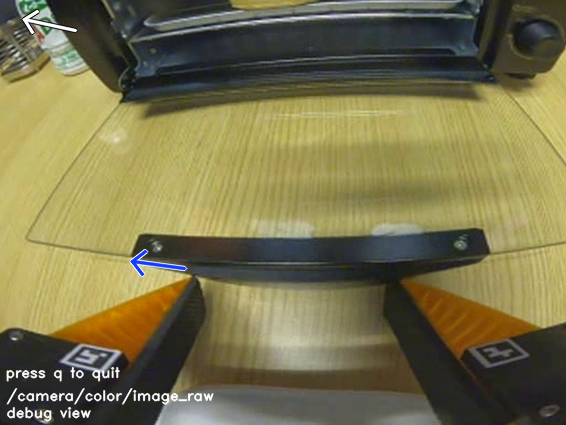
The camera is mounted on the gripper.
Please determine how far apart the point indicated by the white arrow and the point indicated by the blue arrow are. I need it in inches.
13.5 in.
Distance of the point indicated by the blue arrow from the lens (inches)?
7.8 in.
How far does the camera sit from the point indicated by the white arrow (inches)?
10.4 in.
